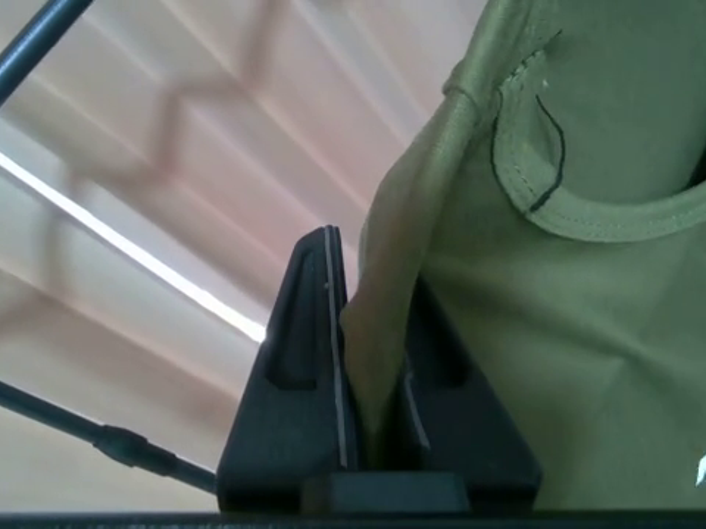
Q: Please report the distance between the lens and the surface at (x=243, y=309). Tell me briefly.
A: 67.9 centimeters, roughly.
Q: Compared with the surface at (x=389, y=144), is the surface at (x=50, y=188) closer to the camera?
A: Yes
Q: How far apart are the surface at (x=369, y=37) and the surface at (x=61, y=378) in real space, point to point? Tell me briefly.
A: Straight line: 62.8 centimeters.
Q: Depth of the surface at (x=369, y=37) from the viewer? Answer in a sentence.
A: Its depth is about 68.5 centimeters.
